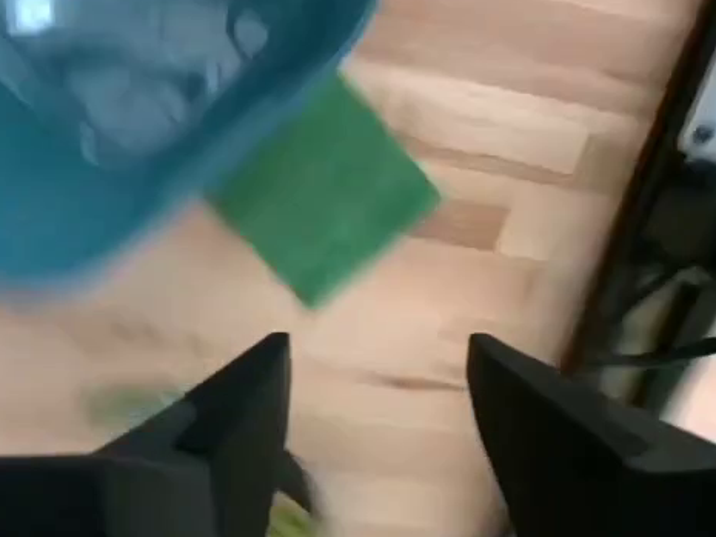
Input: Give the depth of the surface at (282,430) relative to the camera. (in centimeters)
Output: 9.7 cm.
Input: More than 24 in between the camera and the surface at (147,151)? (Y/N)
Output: N.
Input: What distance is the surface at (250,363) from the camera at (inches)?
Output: 3.5 in.
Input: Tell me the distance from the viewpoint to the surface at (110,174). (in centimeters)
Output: 25.4 cm.
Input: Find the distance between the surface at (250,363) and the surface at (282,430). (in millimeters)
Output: 18 mm.
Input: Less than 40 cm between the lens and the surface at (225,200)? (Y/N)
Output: Y.
